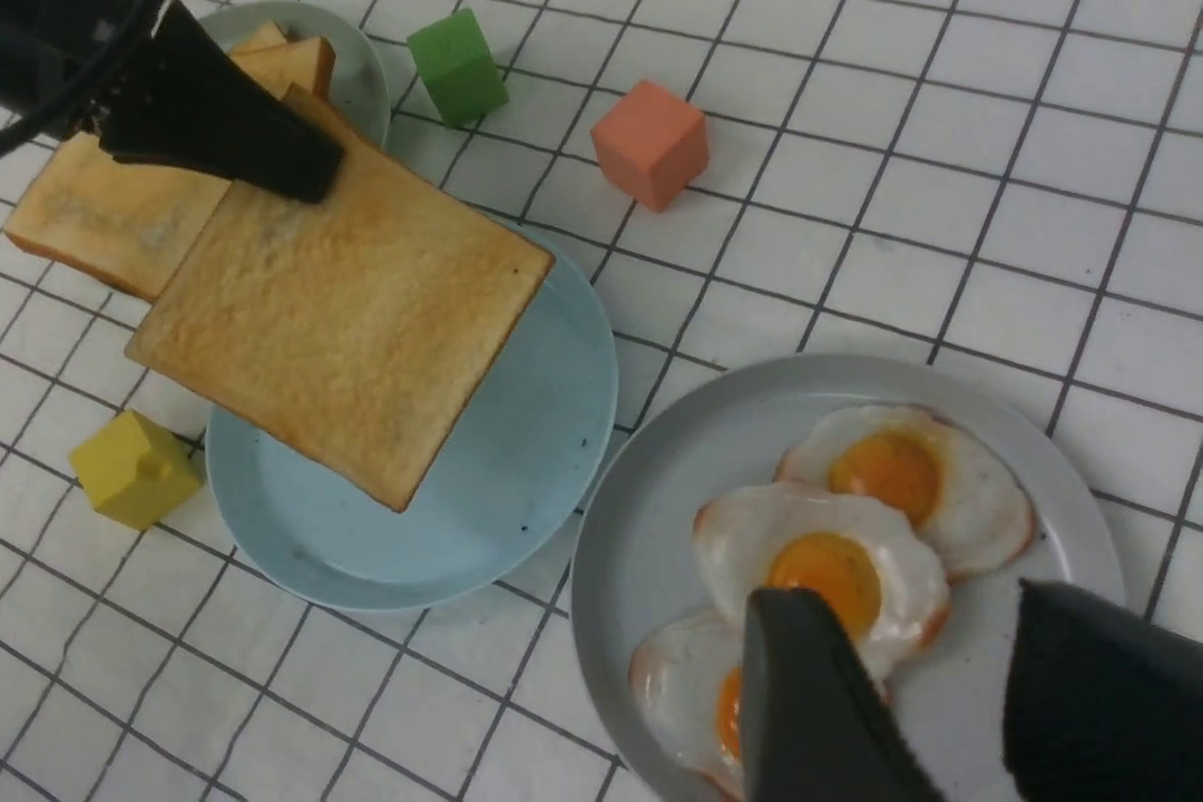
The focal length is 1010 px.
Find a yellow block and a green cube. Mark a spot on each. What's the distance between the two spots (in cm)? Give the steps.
Yellow block: at (133, 467), depth: about 44.2 cm
Green cube: at (457, 67), depth: about 48.4 cm
Difference in the image plane: about 23.5 cm
Depth difference = 48.4 - 44.2 = 4.2 cm
Straight-line distance = sqrt(difference in the image plane^2 + depth difference^2) = sqrt(23.5^2 + 4.2^2) = 23.9 cm
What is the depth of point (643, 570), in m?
0.39
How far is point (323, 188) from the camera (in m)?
0.37
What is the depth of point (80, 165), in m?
0.50
